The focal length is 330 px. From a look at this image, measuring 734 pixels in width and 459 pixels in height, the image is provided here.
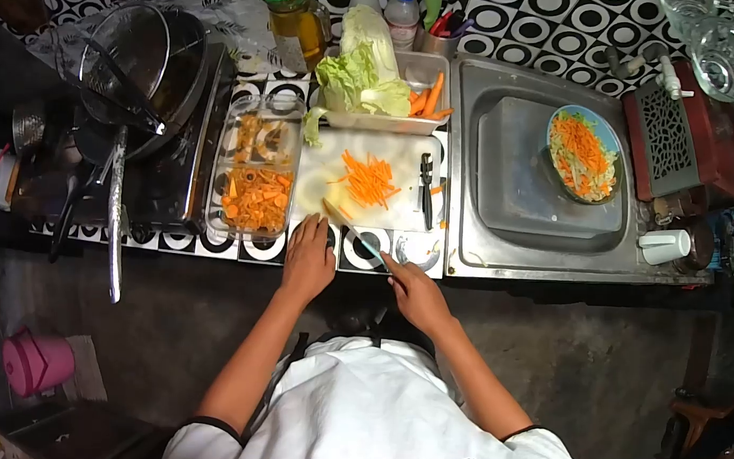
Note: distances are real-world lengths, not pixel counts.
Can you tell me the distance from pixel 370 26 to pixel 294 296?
1.504 ft

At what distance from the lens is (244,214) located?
0.60 metres

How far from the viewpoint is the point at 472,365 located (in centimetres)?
44.0

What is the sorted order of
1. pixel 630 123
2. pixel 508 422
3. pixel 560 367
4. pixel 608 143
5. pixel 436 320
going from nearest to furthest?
pixel 508 422 < pixel 436 320 < pixel 608 143 < pixel 630 123 < pixel 560 367

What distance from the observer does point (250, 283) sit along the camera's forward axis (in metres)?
1.36

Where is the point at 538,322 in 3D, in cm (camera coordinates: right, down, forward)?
(82.4, 44.1, 138.4)

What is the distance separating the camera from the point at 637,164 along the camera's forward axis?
0.63 metres

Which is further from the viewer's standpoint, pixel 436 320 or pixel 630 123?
pixel 630 123

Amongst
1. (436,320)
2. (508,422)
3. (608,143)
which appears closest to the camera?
(508,422)

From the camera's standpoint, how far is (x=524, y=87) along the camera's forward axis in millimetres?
670

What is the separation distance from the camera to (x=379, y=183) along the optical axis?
628 millimetres

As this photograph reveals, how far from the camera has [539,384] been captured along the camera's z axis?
1262 millimetres

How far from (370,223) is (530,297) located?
110.9cm

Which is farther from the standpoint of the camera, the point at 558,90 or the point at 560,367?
the point at 560,367

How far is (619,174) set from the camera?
0.52 metres

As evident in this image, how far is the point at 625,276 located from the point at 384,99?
0.70 meters

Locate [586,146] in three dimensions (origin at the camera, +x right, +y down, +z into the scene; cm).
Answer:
(41.6, -16.1, 50.9)

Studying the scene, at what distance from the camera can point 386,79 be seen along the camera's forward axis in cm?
53.7

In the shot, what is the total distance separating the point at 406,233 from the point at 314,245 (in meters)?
0.18

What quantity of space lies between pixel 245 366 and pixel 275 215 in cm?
29.6

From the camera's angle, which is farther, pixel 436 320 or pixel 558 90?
pixel 558 90

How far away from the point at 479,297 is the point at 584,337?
0.65 meters

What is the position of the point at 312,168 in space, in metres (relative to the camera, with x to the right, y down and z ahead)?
(-0.107, -0.119, 0.633)
